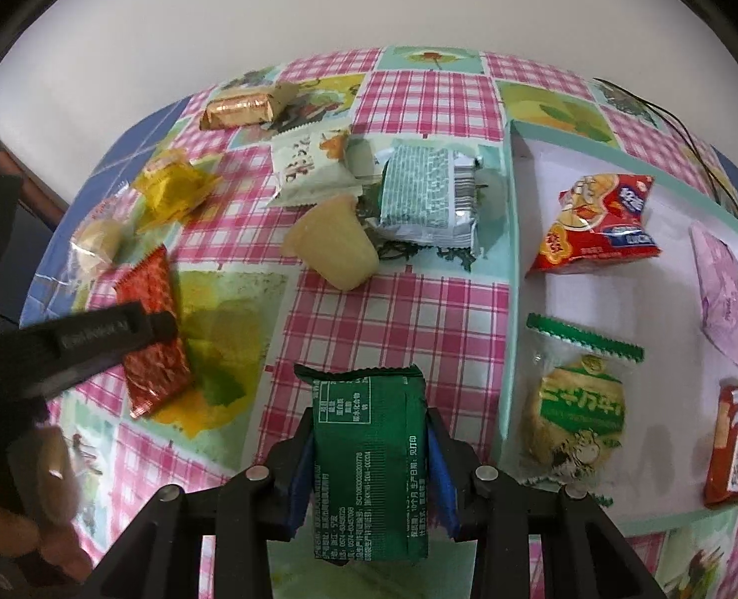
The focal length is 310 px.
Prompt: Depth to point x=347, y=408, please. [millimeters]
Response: 100 mm

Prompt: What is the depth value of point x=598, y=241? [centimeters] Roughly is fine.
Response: 11 cm

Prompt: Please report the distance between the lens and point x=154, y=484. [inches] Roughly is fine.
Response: 5 in

